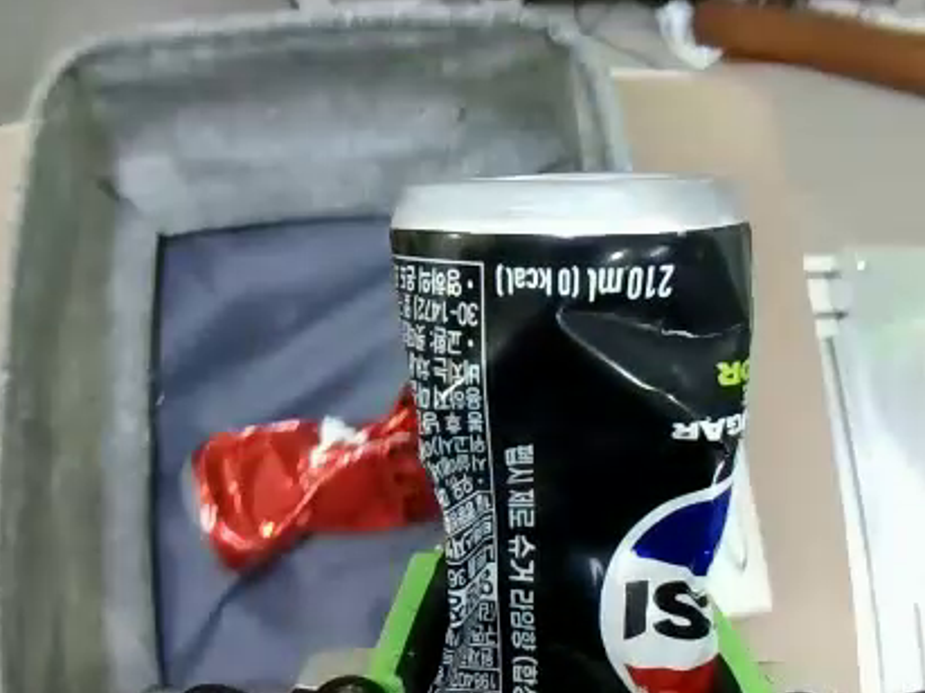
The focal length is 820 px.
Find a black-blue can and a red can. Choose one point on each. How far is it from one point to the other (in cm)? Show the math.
Black-blue can: pixel (577, 509), depth ≈ 10.3 cm
Red can: pixel (307, 484), depth ≈ 28.6 cm
Difference in the image plane ≈ 7.9 cm
Depth difference = 28.6 − 10.3 = 18.3 cm
Distance = √(difference in the image plane² + depth difference²) = √(7.9² + 18.3²) = 19.9 cm
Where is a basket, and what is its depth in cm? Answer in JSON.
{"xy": [70, 307], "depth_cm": 31.0}
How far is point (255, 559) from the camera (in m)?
0.29
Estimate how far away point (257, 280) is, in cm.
35.6
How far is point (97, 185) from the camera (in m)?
0.33
